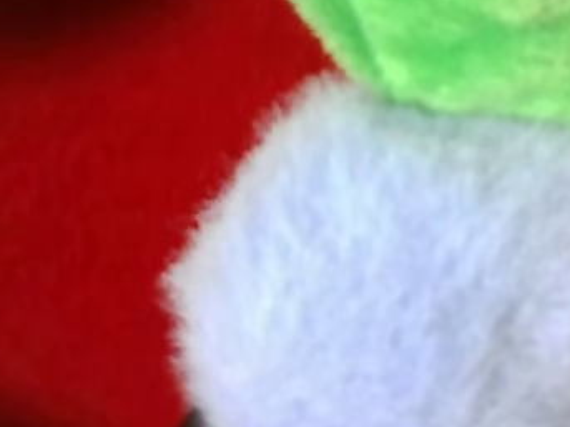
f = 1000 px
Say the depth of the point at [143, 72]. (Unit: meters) Looks like 0.196 m.
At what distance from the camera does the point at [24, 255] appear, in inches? Depth: 8.5 in.
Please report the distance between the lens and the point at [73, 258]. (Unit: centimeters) I'd estimate 21.4 cm.
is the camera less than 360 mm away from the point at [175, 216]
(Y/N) Y
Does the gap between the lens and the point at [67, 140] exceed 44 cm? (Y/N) N
